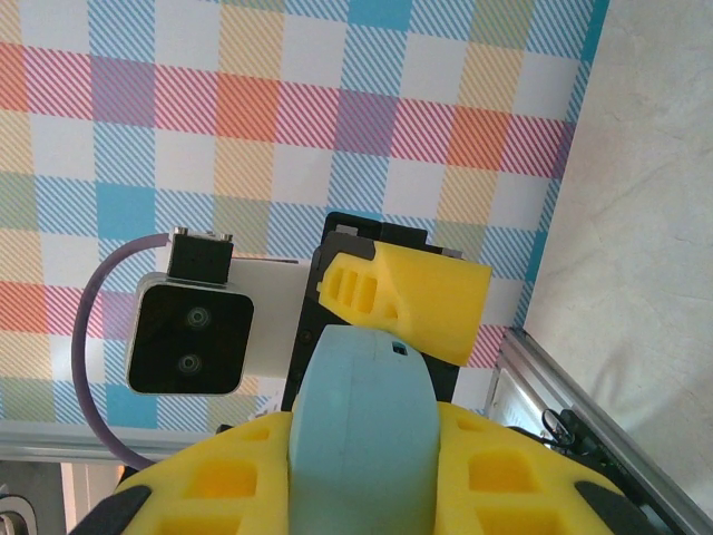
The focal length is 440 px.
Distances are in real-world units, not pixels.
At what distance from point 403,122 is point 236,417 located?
57.9cm

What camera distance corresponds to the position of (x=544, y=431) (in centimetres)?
61.1

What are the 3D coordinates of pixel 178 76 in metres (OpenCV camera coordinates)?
(-0.244, -0.272, 0.614)

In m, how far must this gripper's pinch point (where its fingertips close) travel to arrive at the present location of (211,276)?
0.102

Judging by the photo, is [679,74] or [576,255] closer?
[679,74]

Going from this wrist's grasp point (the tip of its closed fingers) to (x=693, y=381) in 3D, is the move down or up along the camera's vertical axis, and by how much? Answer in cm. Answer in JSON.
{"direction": "down", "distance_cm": 6.7}

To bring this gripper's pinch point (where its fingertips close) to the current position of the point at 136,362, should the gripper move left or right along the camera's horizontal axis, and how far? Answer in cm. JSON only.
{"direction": "left", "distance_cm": 7.7}

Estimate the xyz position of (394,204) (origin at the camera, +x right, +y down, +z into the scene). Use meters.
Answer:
(0.069, -0.102, 0.690)

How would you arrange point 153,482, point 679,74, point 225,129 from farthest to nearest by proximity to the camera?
point 225,129, point 679,74, point 153,482

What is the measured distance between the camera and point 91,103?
0.618m

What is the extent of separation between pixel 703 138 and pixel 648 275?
0.140 m

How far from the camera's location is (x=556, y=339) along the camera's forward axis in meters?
0.615

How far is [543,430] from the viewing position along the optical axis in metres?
0.616

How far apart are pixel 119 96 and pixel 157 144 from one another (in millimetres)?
80

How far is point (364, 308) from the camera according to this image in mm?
128

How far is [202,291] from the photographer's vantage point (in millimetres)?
158

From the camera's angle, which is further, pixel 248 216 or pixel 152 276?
pixel 248 216

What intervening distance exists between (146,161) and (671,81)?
66.8 cm

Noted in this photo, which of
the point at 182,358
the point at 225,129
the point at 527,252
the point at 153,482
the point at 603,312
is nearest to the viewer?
the point at 153,482

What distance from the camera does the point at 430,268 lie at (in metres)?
0.112

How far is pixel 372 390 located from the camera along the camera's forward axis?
0.079m

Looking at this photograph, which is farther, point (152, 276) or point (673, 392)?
point (673, 392)

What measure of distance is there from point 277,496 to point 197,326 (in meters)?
0.102

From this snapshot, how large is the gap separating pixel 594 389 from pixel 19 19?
2.894 feet

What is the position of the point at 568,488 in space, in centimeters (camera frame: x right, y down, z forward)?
(3.1, 3.1, 6.2)

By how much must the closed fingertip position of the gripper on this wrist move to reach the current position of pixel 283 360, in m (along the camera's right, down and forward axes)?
(-0.031, 0.005, 0.099)

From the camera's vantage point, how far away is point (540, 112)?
2.184ft
